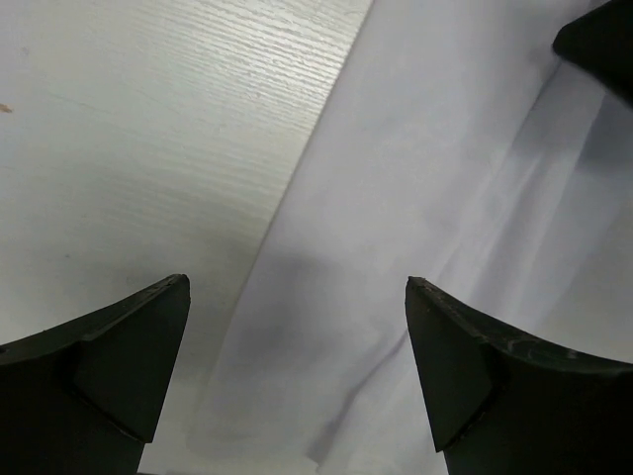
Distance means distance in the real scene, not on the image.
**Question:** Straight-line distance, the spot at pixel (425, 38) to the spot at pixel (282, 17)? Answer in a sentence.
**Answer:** The spot at pixel (282, 17) lies at a distance from the spot at pixel (425, 38) of about 8.0 cm.

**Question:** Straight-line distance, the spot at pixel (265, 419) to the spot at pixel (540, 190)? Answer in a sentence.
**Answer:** The spot at pixel (540, 190) lies at a distance from the spot at pixel (265, 419) of about 23.6 cm.

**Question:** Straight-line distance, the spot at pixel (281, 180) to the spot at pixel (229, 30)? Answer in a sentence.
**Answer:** The spot at pixel (229, 30) lies at a distance from the spot at pixel (281, 180) of about 8.1 cm.

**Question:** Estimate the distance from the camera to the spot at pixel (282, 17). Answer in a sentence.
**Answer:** The distance between the camera and the spot at pixel (282, 17) comes out to 19.9 cm.

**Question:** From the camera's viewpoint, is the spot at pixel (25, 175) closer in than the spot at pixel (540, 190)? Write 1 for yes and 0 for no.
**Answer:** 1

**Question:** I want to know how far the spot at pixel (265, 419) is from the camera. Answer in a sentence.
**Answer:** The camera sees the spot at pixel (265, 419) at a depth of 26.0 cm.

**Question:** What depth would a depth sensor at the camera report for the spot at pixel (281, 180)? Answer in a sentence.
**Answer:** The photo places the spot at pixel (281, 180) at a depth of 22.1 cm.

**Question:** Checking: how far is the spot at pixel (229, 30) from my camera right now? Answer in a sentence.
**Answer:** The z-distance from the camera to the spot at pixel (229, 30) is 19.7 cm.

